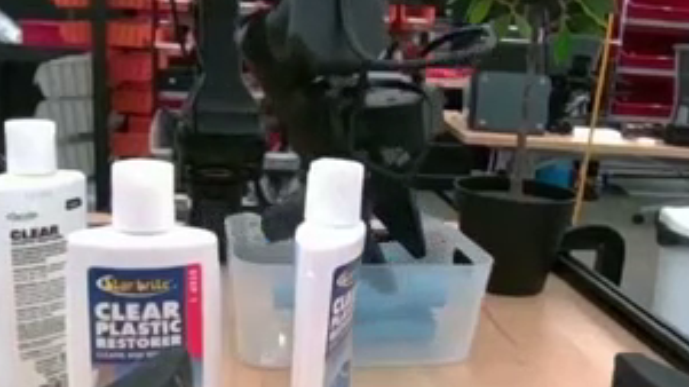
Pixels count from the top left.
What's nearer the camera in this picture, pixel [488, 122] or pixel [186, 168]?
pixel [186, 168]
Please estimate how far pixel [488, 122] lies from pixel [575, 321]. (in centimetres)
184.0
What's the z-distance of pixel [410, 321] from the camera? (in centimetres)
55.1
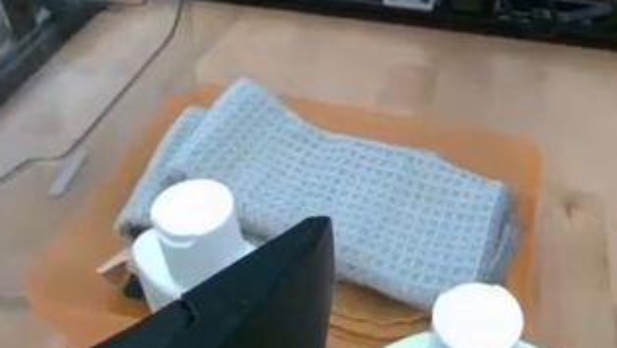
What's nearer the camera in this picture, pixel [331, 270] or pixel [101, 105]?
pixel [331, 270]
Please estimate how far pixel [340, 321] lies from pixel [215, 195]. (in centimetres)
15.4
What's the z-distance of pixel [340, 321] from the camera? (in centimetres)
35.1
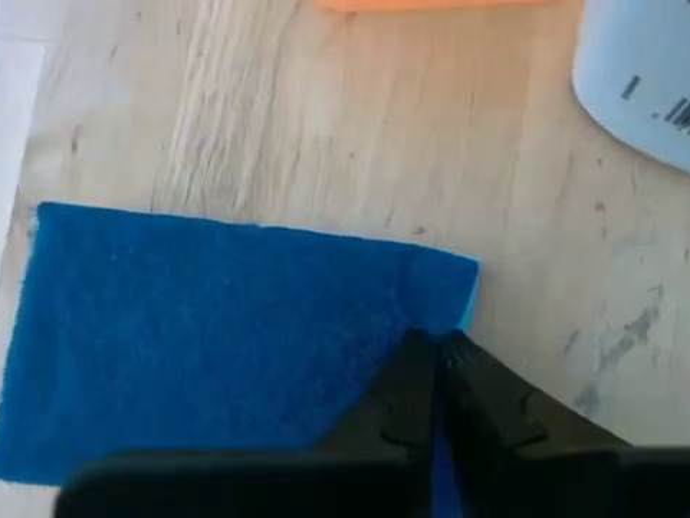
What's nearer the camera in this picture, pixel [32, 289] or pixel [555, 420]?
pixel [555, 420]
Please estimate how far pixel [115, 112] lies from pixel [360, 281]. (in centimetres)
7.6
What's the z-distance of pixel [115, 112] from the camera? (in centimetres)
12.1
